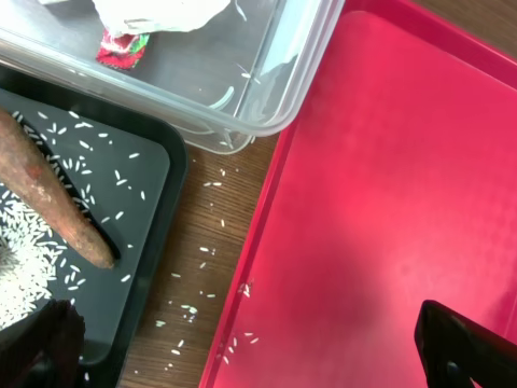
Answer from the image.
1. Determine if the red wrapper near (x=122, y=44) is positioned left of the end effector. Yes or no?
yes
2. Left/right offset of the brown stick near (x=35, y=183) with respect to the end effector in mm? Just the number. Positive means right.
-128
3. Report the distance the brown stick near (x=35, y=183) lies ahead of the fingertips along the gripper's heading. [mm] Just the number.
118
4. How much more forward travel do the fingers need to be level with the red wrapper near (x=122, y=44) in mm? Just the number.
173
